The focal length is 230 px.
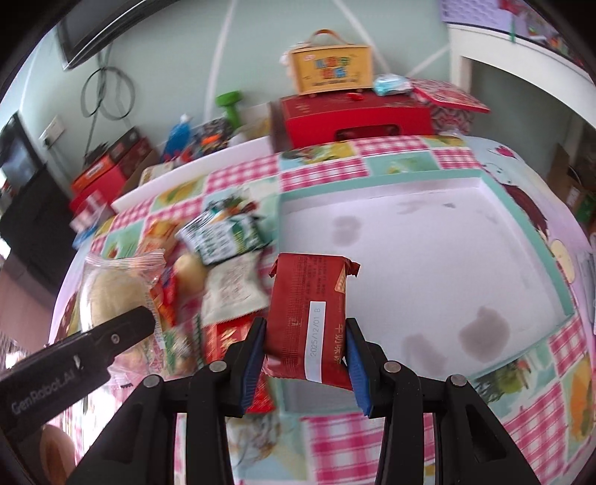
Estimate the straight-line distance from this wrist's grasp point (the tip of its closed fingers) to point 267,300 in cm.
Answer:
7.4

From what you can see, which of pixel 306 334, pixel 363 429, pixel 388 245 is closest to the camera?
pixel 306 334

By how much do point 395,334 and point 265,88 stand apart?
69.2cm

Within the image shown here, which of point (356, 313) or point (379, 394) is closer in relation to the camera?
point (379, 394)

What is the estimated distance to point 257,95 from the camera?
0.54 metres

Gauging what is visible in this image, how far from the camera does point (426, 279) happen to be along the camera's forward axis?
197 millimetres

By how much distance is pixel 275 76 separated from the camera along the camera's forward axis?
495 millimetres

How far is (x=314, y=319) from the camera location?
11.2cm

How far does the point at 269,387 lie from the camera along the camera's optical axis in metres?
0.17

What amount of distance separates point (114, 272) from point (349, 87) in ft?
2.07

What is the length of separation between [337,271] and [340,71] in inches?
22.87

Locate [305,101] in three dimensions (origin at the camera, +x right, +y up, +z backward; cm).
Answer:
(0.9, 40.5, -47.1)

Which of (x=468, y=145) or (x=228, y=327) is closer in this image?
(x=228, y=327)

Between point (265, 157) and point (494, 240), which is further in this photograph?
point (265, 157)

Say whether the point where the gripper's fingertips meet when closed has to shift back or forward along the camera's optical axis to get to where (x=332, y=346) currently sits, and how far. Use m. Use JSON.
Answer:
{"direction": "back", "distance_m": 0.026}

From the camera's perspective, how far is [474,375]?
0.13 metres

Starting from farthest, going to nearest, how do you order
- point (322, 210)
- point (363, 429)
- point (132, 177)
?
point (132, 177)
point (322, 210)
point (363, 429)

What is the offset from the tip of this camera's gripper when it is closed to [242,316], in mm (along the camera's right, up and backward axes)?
(-56, -13, -74)

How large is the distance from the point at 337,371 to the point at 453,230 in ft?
0.72

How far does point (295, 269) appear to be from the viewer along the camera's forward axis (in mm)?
128

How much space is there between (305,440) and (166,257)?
273 millimetres

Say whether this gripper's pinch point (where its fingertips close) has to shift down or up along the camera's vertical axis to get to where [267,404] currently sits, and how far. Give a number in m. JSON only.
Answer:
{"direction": "down", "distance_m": 0.078}

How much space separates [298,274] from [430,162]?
30.9cm

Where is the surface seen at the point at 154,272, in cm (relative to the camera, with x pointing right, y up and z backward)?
(-10.0, -0.6, -13.1)

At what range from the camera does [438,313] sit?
17.5 cm

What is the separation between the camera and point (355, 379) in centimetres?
8.4

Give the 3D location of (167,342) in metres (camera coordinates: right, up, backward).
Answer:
(-0.130, -0.076, -0.184)
